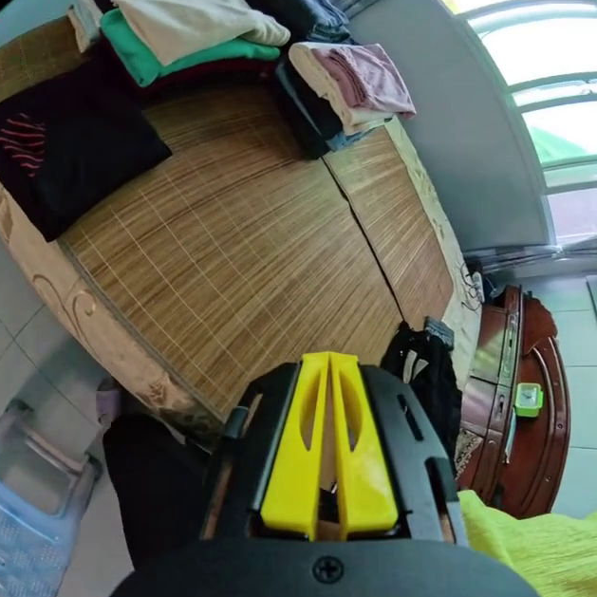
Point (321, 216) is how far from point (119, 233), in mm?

approx 512mm

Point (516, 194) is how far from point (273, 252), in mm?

approx 2127mm

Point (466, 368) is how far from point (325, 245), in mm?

approx 1040mm

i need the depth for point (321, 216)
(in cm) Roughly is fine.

It's roughly 75cm from the lens.

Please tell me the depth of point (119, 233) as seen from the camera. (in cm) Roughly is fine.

Around 41cm.

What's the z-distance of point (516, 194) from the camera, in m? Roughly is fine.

1.60m or so.

